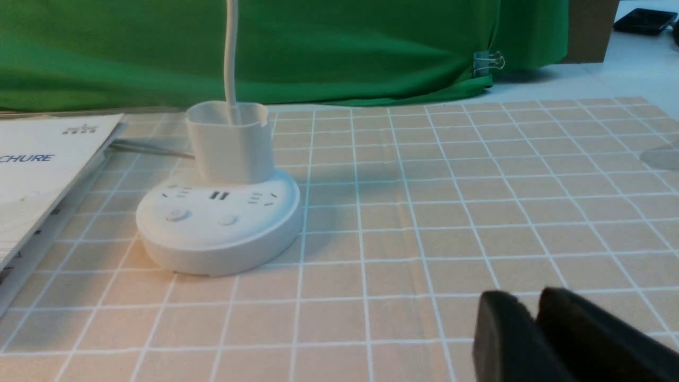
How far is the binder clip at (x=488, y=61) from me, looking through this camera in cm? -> I'd say 62.0 cm.
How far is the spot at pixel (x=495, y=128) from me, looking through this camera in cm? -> I'd say 56.2 cm.
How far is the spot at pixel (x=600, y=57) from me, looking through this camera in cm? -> I'd say 72.6 cm.
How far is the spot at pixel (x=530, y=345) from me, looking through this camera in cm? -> I'd say 9.2 cm.
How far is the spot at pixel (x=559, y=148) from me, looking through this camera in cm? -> I'd say 51.7 cm.
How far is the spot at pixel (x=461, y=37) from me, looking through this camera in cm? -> I'd say 61.1 cm.
